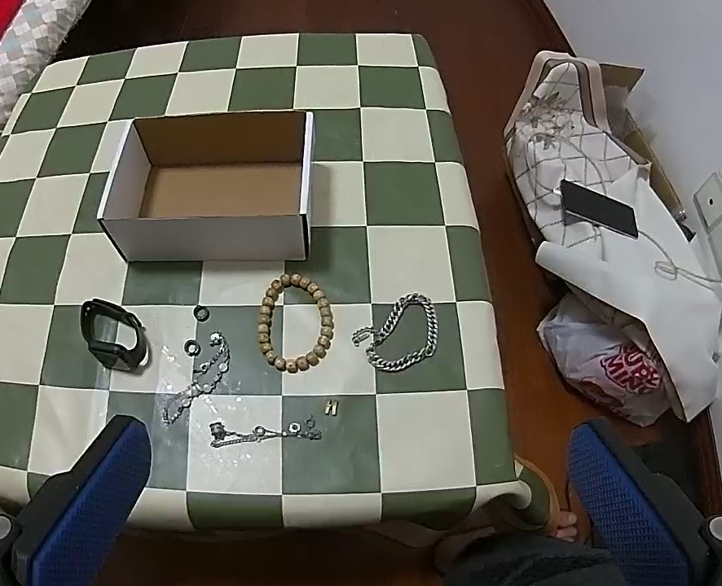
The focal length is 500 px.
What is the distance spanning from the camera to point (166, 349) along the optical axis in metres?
0.408

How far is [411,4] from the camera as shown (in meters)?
1.375

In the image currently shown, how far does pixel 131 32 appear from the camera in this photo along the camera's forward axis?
50.36 inches

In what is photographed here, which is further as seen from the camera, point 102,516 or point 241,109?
point 241,109

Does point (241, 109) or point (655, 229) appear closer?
point (241, 109)

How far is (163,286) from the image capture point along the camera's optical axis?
1.422 ft

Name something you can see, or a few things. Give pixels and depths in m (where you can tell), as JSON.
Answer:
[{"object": "silver charm bracelet", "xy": [262, 433]}, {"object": "wooden bead bracelet", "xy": [295, 323]}, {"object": "black smart band", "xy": [113, 335]}, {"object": "chunky silver chain bracelet", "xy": [404, 333]}, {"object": "thin silver chain", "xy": [199, 380]}, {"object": "tiny gold earring", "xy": [332, 408], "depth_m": 0.394}]

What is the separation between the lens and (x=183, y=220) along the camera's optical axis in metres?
0.390

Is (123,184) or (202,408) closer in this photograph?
(202,408)

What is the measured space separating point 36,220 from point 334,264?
330 mm

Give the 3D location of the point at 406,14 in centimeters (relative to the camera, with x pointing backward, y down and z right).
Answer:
(-134.8, -83.8, 13.7)

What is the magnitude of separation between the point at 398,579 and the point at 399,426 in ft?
1.564

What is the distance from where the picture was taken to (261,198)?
0.478 m

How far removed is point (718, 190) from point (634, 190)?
0.168 m

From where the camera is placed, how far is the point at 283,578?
701 millimetres

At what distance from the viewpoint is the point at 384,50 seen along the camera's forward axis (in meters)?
0.593

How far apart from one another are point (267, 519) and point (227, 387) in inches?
4.40

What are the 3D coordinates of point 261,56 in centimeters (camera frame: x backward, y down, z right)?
(-57.8, -29.8, -12.6)
